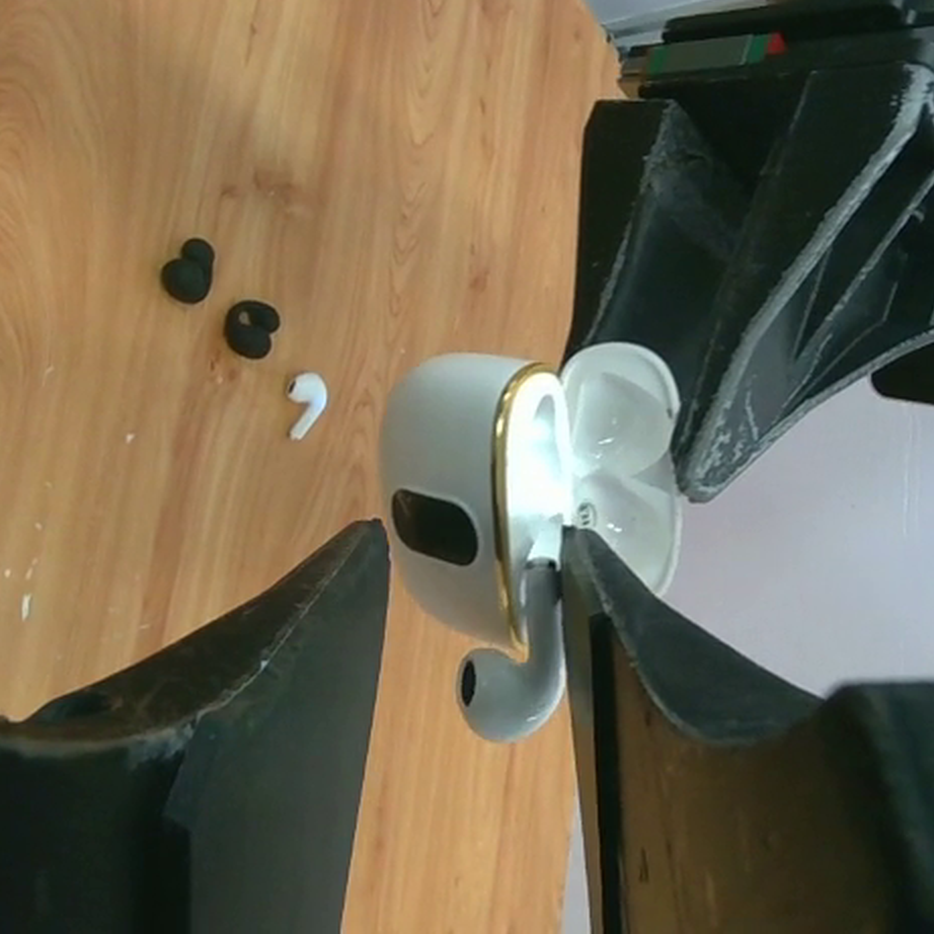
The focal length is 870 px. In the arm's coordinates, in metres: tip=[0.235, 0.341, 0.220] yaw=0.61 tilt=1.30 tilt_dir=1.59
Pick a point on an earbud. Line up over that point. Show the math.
Earbud: pixel (507, 691)
Where the gripper would land: (473, 547)
Gap right in the picture ≈ 0.003 m
Gap up in the picture ≈ -0.024 m
Picture right, in the arm's axes = (cos(yaw), sin(yaw)) = (cos(0.61), sin(0.61)) = (0.820, 0.573)
Picture up, in the arm's axes = (-sin(yaw), cos(yaw)) = (-0.573, 0.820)
Move = gap right × picture right + gap up × picture up = 0.003 × (0.820, 0.573) + (-0.024) × (-0.573, 0.820) = (0.016, -0.018) m
Goal = tip + move = (0.235, 0.341) + (0.016, -0.018) = (0.251, 0.323) m
Length of the move = √(0.016² + (-0.018)²) = 0.024 m
Lined up to begin with (within 0.02 m)? 0.024 ≥ 0.02, so no
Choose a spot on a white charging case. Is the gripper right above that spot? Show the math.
White charging case: pixel (525, 448)
Where the gripper would land: (473, 547)
Gap right in the picture ≈ -0.004 m
Gap up in the picture ≈ 0.016 m
Picture right, in the arm's axes = (cos(yaw), sin(yaw)) = (cos(0.61), sin(0.61)) = (0.820, 0.573)
Picture up, in the arm's axes = (-sin(yaw), cos(yaw)) = (-0.573, 0.820)
Move = gap right × picture right + gap up × picture up = -0.004 × (0.820, 0.573) + 0.016 × (-0.573, 0.820) = (-0.012, 0.011) m
Goal = tip + move = (0.235, 0.341) + (-0.012, 0.011) = (0.223, 0.352) m
Length of the move = √((-0.012)² + 0.011²) = 0.016 m
Lined up (within 0.02 m)? 0.016 < 0.02, so yes
